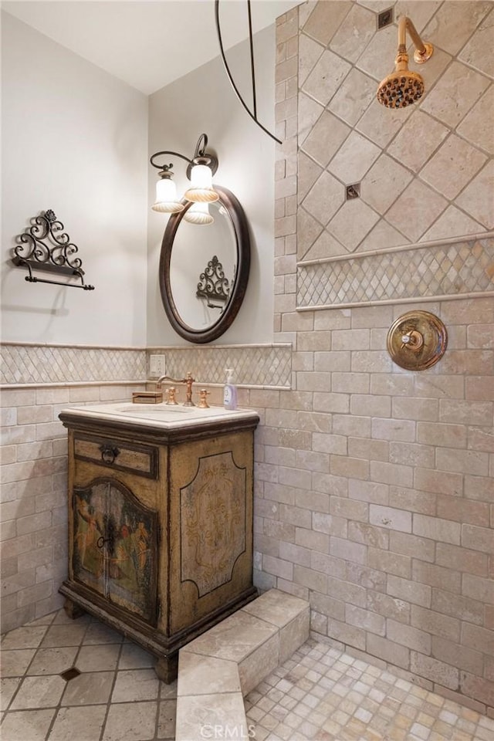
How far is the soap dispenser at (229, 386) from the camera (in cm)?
202.7
